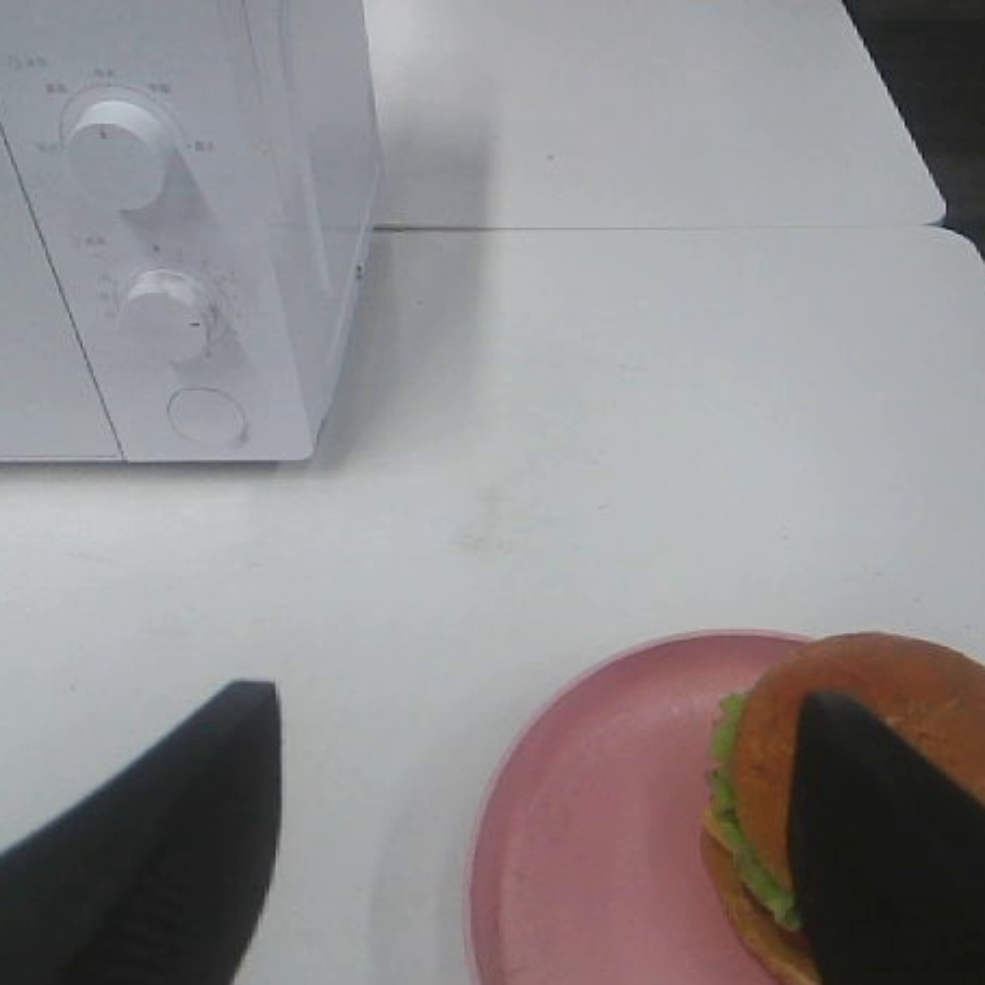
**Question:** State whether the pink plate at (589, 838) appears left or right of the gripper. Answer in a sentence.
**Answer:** Horizontally, the pink plate at (589, 838) is offset from the gripper to the right.

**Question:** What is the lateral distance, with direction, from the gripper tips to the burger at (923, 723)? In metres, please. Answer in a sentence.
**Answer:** The side-to-side move that centers the gripper on the burger at (923, 723) is 0.11 m to the right.

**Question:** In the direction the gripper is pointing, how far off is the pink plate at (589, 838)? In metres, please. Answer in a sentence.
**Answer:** In the pointing direction, the distance still to close between the jaws and the pink plate at (589, 838) is 0.23 m.

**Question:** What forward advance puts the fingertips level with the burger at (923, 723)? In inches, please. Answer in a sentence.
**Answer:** In the pointing direction, the distance still to close between the jaws and the burger at (923, 723) is 7 in.

